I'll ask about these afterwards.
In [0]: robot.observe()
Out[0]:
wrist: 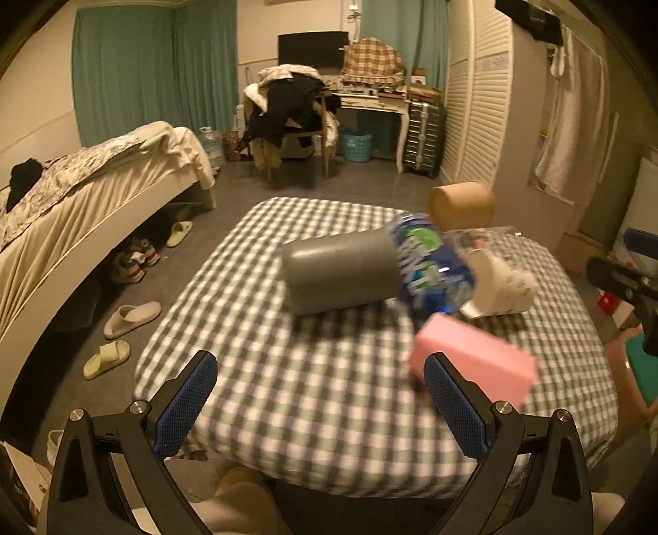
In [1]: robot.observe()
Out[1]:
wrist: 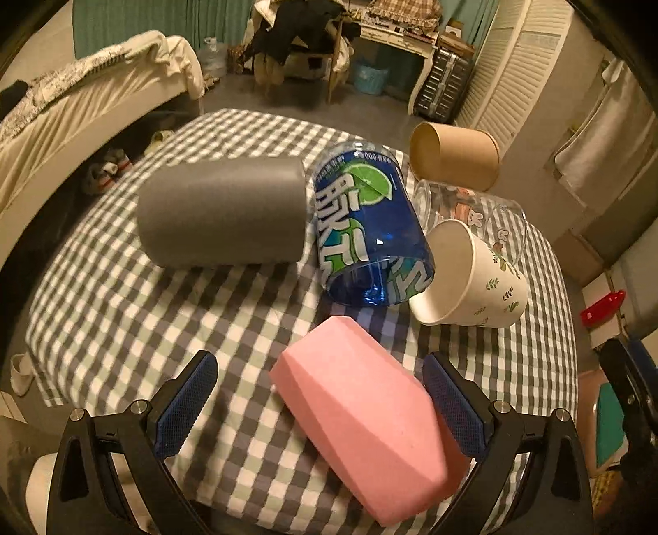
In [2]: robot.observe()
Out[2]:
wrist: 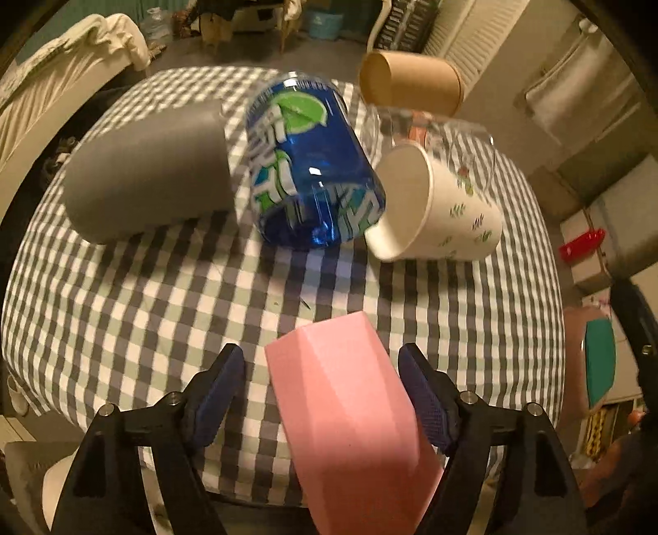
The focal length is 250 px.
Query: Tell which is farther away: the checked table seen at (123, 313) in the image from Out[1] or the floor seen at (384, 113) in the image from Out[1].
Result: The floor, it's more distant.
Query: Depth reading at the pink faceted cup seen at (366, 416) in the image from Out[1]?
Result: Somewhere near 3.4 inches.
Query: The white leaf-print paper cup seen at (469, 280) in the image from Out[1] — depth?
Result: Roughly 4.8 inches.
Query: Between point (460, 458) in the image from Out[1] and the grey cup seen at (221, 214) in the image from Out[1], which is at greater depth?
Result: The farther one is the grey cup seen at (221, 214) in the image from Out[1].
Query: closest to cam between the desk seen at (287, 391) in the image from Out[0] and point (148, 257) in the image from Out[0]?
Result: The desk seen at (287, 391) in the image from Out[0], by the look of it.
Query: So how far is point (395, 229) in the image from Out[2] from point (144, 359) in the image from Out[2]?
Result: Best guess: 6.3 inches.
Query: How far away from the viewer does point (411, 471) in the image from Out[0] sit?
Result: Estimated at 5.2 inches.
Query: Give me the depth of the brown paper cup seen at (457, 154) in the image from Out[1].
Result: 8.2 inches, roughly.
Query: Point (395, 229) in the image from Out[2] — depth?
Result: Close to 5.4 inches.
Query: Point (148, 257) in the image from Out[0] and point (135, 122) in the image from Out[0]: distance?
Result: The distance is about 86.6 inches.
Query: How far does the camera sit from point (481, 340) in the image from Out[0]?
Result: About 6.1 inches.
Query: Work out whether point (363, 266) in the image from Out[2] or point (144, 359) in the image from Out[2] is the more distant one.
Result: Point (363, 266) in the image from Out[2] is deeper.
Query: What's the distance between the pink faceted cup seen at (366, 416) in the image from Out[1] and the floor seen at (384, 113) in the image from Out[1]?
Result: About 82.3 inches apart.
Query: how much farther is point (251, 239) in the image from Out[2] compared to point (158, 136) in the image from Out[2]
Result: Roughly 2.5 inches.
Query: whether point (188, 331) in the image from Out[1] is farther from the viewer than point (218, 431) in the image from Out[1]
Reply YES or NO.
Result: YES
